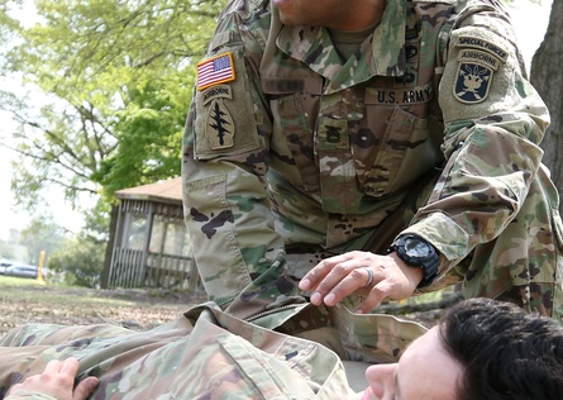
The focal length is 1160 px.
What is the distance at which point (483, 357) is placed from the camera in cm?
214

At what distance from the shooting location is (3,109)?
1302 inches

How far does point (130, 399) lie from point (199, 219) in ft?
3.36

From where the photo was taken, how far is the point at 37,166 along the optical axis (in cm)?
3463

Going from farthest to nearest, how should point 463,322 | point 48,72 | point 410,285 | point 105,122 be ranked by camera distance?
point 105,122, point 48,72, point 410,285, point 463,322

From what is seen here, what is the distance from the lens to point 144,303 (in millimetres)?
17301

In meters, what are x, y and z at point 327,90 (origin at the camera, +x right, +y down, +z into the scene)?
(0.14, -0.34, 3.64)

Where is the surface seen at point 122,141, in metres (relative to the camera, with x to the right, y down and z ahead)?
(-4.11, -1.53, 29.73)

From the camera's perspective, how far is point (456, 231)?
284 centimetres

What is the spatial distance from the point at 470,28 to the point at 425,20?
19 centimetres

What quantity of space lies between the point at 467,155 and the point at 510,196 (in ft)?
0.54

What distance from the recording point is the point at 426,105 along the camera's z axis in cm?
364

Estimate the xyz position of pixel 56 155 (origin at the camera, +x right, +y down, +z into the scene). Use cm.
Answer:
(-675, -136, 3433)

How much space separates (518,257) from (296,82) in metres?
0.88

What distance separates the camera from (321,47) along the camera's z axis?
12.0 ft

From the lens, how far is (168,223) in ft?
83.9

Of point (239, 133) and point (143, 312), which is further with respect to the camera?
point (143, 312)

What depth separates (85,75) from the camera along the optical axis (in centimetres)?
1532

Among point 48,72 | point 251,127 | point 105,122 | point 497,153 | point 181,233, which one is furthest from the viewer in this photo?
point 105,122

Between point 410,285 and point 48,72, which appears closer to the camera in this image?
point 410,285

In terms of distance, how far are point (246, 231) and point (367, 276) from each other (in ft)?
3.33

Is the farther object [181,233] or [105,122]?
[105,122]

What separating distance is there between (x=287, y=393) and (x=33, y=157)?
32.8 metres
